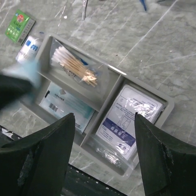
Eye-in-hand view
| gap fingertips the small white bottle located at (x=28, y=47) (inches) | 8.7 |
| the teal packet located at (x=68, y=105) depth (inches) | 11.6 |
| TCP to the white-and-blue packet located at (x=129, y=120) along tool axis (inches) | 1.7 |
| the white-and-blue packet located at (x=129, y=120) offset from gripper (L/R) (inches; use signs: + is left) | -1.3 |
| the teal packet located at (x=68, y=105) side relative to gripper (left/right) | left |
